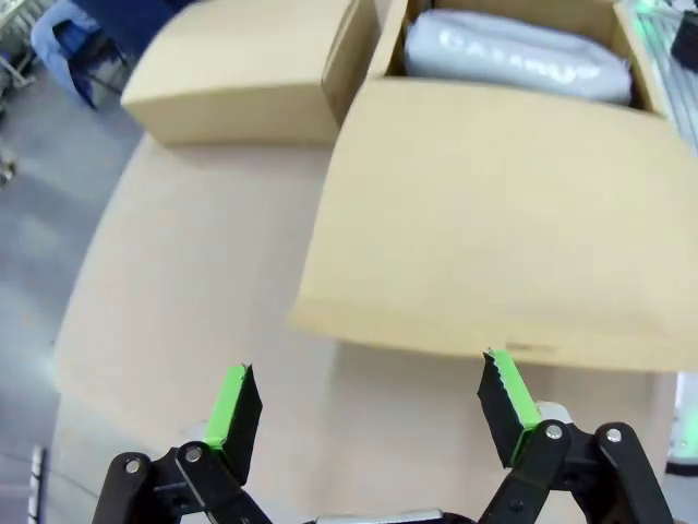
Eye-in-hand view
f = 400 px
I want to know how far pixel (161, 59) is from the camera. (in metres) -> ~0.354 m.
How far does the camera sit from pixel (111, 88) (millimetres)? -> ~1598 mm.
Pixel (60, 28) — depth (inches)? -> ~53.0 in.
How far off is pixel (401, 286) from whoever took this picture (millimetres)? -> ~191 mm.
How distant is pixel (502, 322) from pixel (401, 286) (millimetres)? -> ~51 mm.
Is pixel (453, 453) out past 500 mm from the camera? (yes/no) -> No.
